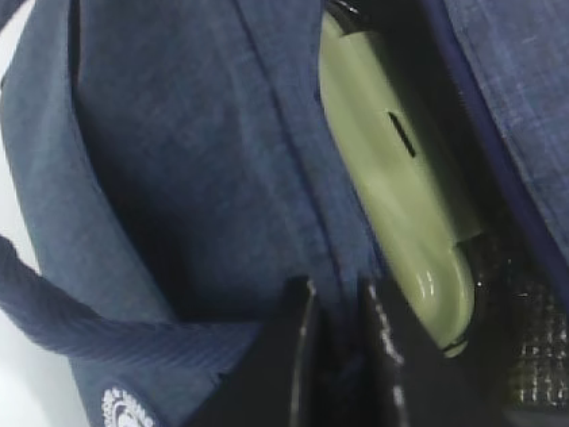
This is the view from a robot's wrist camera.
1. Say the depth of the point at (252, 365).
8.9 centimeters from the camera.
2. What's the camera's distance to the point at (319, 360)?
Roughly 9.0 centimeters from the viewpoint.
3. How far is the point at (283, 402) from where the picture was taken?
About 8.1 centimeters.
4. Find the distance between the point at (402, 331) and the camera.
The camera is 9.6 centimeters from the point at (402, 331).
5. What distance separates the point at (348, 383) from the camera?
The point at (348, 383) sits about 9.9 centimeters away.
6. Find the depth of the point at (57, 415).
The camera is 23.1 centimeters from the point at (57, 415).
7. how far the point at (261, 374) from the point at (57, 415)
Close to 16.7 centimeters.
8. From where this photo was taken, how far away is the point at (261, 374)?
Depth: 8.7 centimeters.
